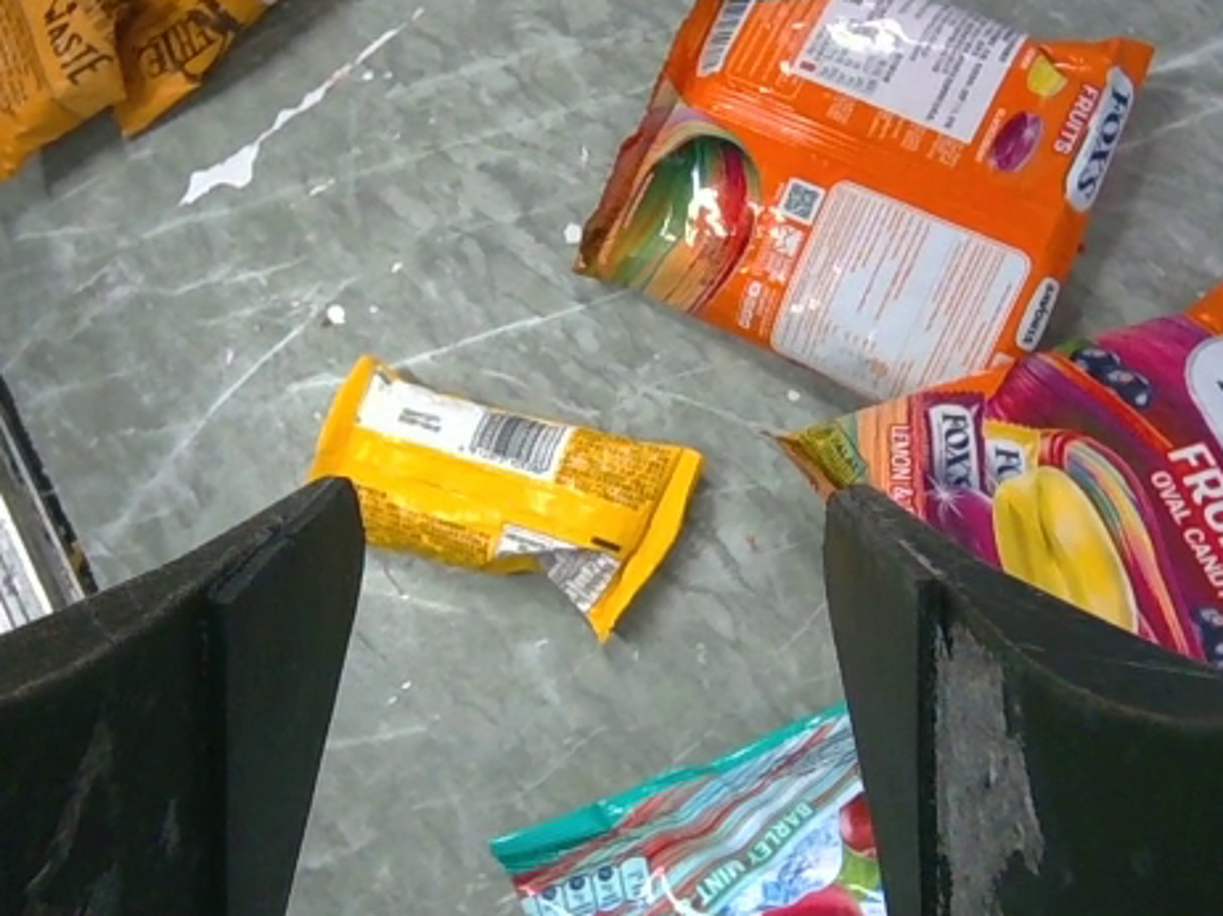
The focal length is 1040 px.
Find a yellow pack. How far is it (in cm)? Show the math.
Location: (506, 491)
Opposite edges: (327, 421), (668, 553)
Apparent size = √((668 − 327)² + (553 − 421)²) = 366 px
Actual size ≈ 12.7 cm
Distance = focal length × actual size / apparent size = 1040 × 12.7 / 366 = 36.1 cm
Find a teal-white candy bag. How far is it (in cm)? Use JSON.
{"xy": [718, 901], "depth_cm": 28.1}
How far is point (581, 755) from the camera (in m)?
0.334
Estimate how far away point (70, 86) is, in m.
0.401
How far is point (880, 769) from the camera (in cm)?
11.8
